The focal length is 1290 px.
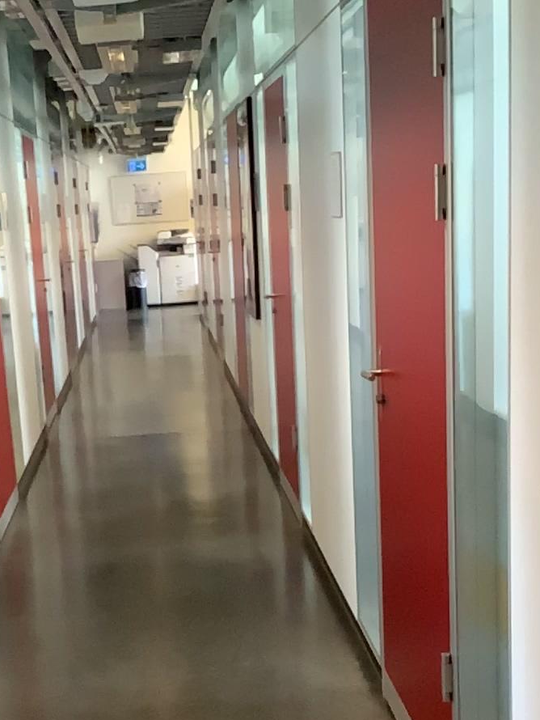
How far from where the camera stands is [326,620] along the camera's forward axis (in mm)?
4859

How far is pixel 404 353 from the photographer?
11.2 feet

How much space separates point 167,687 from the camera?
424cm

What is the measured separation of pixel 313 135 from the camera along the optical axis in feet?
15.4

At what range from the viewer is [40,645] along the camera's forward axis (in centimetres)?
472

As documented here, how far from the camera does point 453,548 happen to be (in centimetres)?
307

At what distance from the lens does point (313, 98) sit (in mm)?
4651

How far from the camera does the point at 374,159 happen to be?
146 inches
